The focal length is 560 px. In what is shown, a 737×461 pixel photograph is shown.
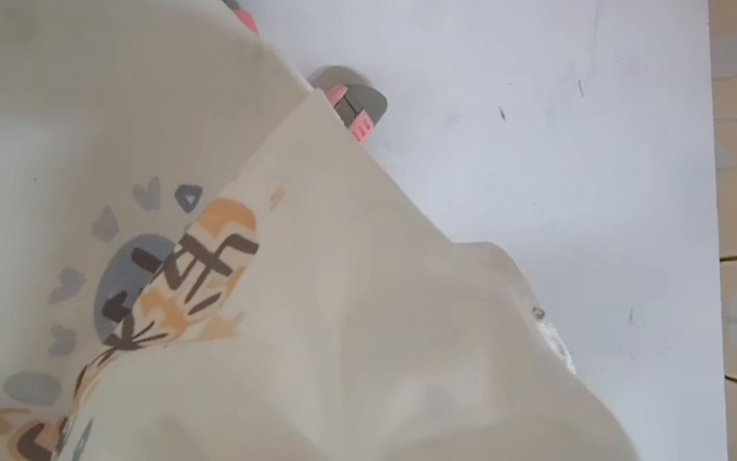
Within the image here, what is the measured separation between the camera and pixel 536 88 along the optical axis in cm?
44.0

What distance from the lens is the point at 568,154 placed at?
1.520 ft

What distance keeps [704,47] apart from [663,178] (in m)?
0.150

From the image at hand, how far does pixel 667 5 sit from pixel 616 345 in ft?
0.987

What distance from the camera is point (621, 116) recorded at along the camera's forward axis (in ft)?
1.674

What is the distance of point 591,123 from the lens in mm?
483

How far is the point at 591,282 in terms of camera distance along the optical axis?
48.3 cm

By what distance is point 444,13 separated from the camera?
38.2 cm

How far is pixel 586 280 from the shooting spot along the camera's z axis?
477 mm

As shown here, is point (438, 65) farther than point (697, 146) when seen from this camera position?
No

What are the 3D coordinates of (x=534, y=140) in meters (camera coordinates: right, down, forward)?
(0.123, -0.063, 0.438)

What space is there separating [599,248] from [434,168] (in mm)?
194

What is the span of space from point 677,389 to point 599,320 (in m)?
0.150

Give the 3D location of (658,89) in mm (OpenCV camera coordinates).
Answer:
(264, -121, 546)

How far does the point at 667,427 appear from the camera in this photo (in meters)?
0.558

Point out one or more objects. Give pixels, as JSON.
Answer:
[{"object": "pouch", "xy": [176, 173]}]
